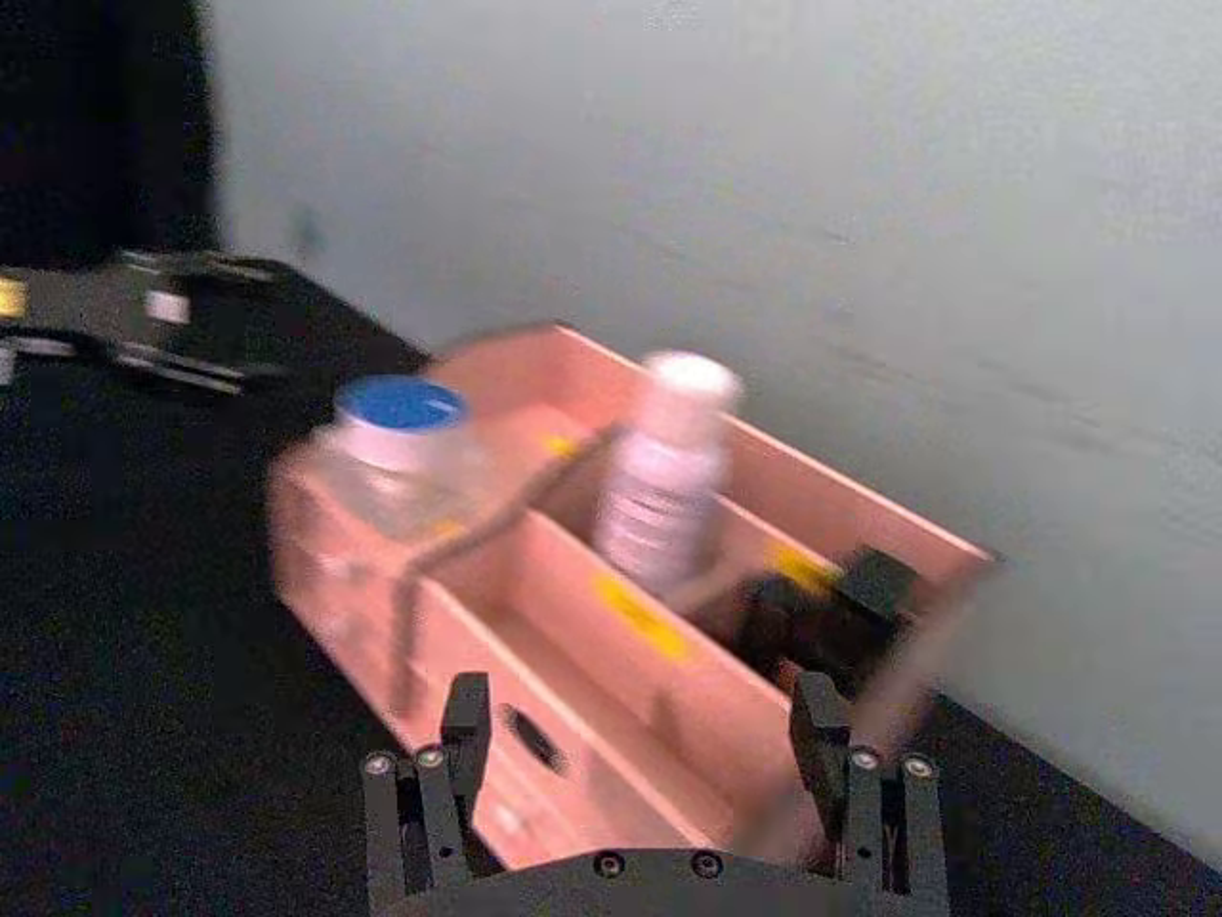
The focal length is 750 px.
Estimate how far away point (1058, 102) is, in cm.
33.4
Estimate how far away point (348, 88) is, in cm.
71.1
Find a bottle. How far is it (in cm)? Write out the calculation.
Pixel: (669, 463)
Edges: (638, 583), (699, 356)
Size in the image = √((699 − 638)² + (583 − 356)²) = 235 px
Actual size ≈ 9.9 cm
Distance from the camera = focal length × actual size ÷ size in the image = 750 × 9.9 ÷ 235 = 31.6 cm
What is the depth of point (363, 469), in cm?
33.4
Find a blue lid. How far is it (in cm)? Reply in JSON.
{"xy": [392, 402], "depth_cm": 33.5}
